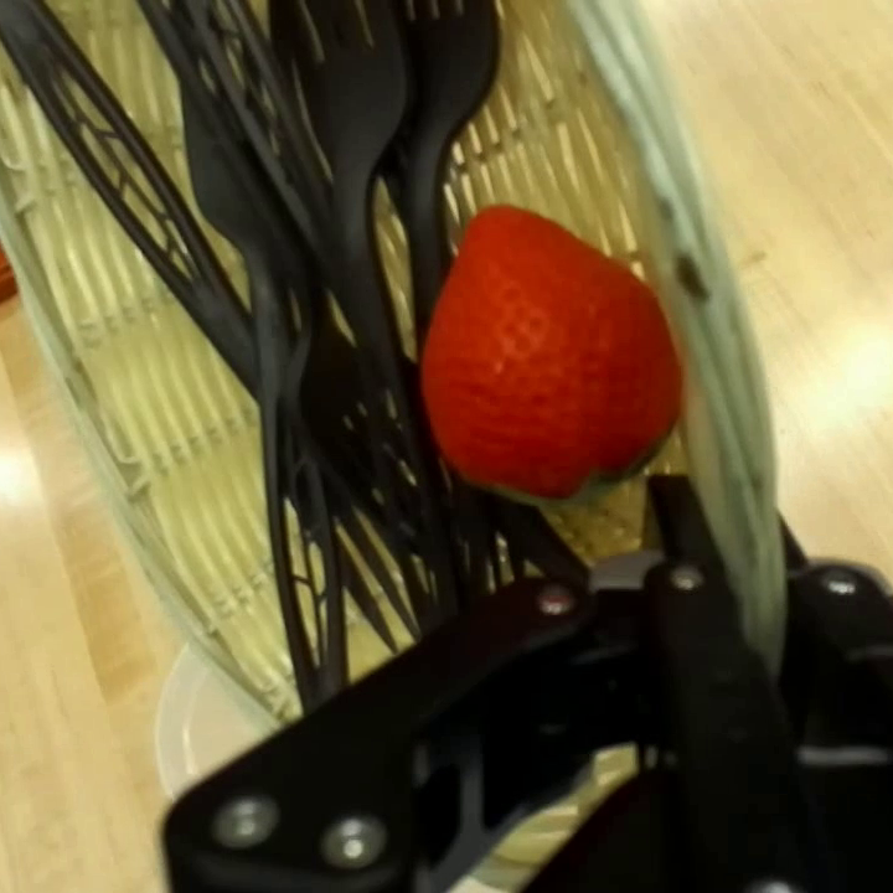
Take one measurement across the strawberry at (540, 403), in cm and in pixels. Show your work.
Actual size ~ 4.6 cm
Opposite edges: (506, 492), (599, 252)
Size in pixels = sqrt((599 - 506)**2 + (492 - 252)**2) = 257 px
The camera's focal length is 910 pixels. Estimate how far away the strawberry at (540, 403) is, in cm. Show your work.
Depth = focal length * actual size / size in pixels = 910 * 4.6 / 257 = 16.3 cm
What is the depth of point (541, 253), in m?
0.16
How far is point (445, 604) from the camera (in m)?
0.19
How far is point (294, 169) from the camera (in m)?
0.18
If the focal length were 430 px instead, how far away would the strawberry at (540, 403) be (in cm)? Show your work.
Depth = focal length * actual size / size in pixels = 430 * 4.6 / 257 = 7.7 cm
